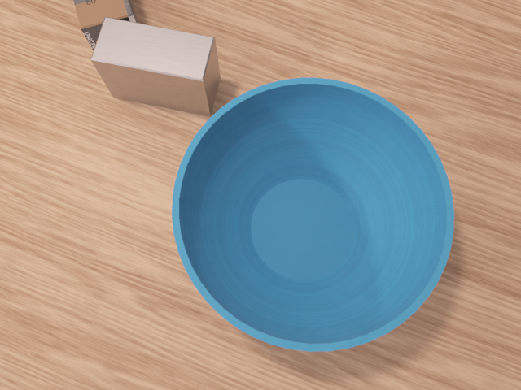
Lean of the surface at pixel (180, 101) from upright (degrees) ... 0
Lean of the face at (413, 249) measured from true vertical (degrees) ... 28
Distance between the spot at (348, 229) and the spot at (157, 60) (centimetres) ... 14.1
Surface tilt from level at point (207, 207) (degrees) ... 58
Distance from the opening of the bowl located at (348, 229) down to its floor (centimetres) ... 5.6
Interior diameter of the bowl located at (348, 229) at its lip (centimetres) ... 12.5
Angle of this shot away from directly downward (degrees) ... 15
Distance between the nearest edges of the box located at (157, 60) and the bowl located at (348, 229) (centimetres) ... 2.4
